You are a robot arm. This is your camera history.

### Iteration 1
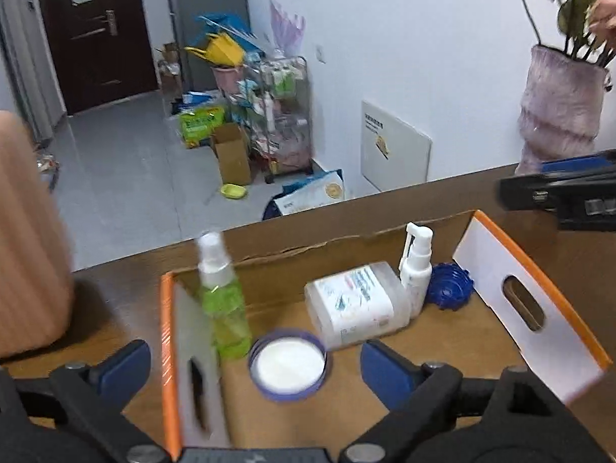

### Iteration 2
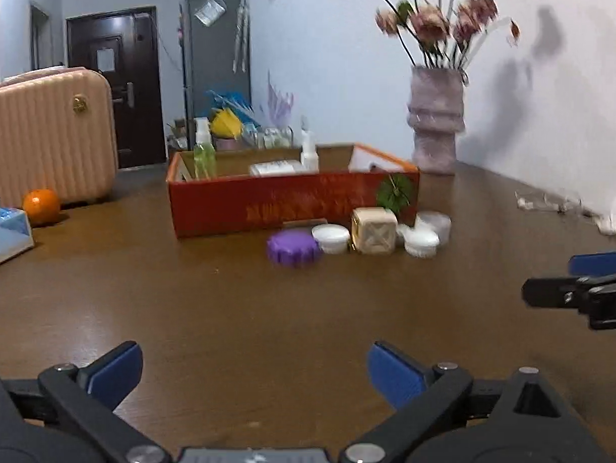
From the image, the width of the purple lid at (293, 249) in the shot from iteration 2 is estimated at 57 mm.
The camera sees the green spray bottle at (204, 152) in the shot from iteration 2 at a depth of 582 mm.
